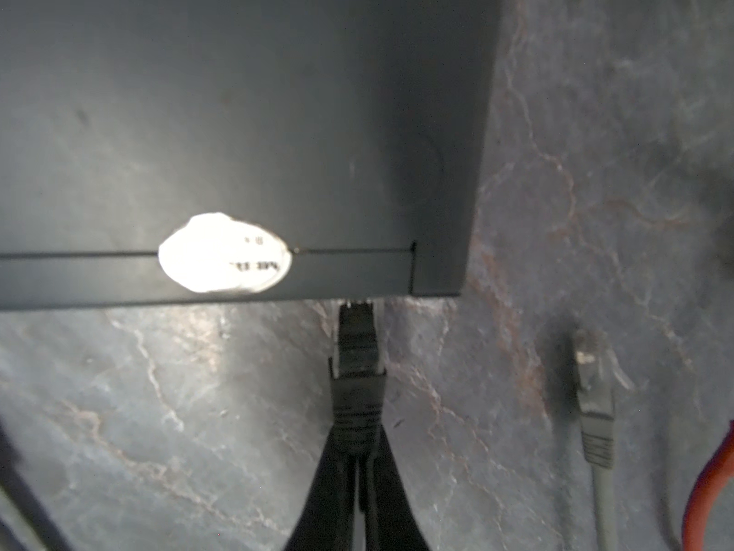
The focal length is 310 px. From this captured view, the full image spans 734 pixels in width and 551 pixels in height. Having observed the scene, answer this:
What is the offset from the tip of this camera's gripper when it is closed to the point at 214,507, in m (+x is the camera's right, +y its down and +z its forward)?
(-0.043, 0.022, 0.003)

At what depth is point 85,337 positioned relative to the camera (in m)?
0.073

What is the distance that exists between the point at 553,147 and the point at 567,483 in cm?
12.0

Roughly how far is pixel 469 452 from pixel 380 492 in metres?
0.057

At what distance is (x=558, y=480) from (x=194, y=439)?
0.132 metres

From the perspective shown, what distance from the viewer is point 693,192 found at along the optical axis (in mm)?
92

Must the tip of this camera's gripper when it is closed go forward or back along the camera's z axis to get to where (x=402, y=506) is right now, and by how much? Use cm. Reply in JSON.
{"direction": "back", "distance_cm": 3.2}

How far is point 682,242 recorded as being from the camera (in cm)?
9.7

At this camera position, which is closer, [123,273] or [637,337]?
[123,273]

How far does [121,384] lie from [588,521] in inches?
7.19

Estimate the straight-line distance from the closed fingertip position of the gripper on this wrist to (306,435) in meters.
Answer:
0.013

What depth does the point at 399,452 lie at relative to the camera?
10.5 centimetres

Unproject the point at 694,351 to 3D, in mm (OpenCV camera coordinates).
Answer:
(114, 25, 115)

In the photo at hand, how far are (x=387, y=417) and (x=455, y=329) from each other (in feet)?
0.111

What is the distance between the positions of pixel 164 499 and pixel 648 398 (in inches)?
6.60

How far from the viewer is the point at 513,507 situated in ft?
0.414

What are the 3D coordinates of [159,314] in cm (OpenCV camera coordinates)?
(-5.2, 0.9, 7.5)

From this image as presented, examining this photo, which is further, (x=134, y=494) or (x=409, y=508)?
(x=134, y=494)

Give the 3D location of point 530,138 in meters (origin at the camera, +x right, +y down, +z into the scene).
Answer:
(0.040, -0.032, 0.077)

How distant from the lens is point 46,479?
8.5 cm

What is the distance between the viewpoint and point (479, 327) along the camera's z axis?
0.094 meters

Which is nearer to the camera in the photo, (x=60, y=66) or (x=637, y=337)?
(x=60, y=66)

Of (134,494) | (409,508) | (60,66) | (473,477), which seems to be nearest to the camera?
(60,66)

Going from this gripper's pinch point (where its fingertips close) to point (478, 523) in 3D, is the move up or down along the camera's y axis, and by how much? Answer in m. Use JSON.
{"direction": "down", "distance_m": 0.043}

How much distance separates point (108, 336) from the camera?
0.244ft

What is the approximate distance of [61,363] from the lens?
7.4 cm

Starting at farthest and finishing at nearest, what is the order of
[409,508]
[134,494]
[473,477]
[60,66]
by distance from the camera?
[473,477] → [134,494] → [409,508] → [60,66]
